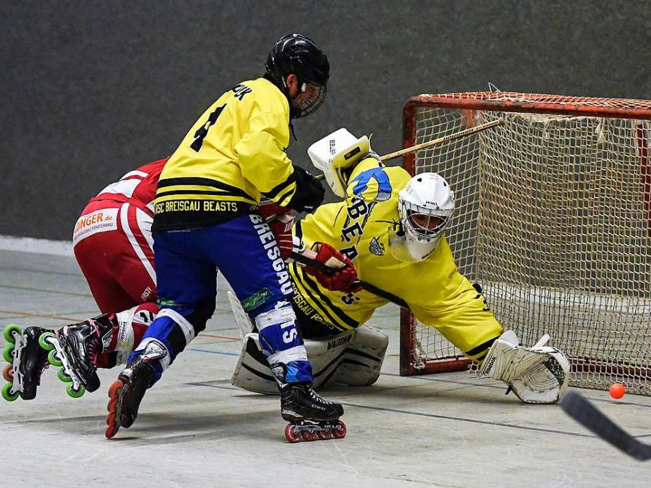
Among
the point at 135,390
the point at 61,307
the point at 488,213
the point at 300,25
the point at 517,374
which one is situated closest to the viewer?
the point at 135,390

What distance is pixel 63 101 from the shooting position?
72.5 feet

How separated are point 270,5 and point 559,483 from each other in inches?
495

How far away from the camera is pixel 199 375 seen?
11.9 m

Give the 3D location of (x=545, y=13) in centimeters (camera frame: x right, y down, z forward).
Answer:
(162, -171, 1721)

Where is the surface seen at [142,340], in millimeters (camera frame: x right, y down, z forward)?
(-707, 374, 8999)

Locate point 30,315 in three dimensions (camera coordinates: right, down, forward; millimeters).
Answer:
(-1915, 464, 15114)

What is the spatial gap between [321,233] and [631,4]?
612 centimetres

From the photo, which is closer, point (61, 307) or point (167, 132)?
point (61, 307)

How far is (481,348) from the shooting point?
10618mm

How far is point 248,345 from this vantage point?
10.5 m

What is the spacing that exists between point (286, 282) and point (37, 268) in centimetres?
1156

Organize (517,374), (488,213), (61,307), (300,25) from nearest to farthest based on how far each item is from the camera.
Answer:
(517,374), (488,213), (61,307), (300,25)

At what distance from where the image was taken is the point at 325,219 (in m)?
11.1

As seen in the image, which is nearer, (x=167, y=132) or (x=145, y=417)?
(x=145, y=417)

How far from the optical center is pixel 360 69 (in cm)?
1902

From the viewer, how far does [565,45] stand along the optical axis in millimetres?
17097

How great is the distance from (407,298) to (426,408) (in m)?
0.73

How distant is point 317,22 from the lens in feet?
63.2

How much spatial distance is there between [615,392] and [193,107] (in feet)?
34.1

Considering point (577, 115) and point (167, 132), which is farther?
point (167, 132)

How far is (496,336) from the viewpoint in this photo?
1061cm

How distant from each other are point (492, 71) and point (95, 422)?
29.2ft
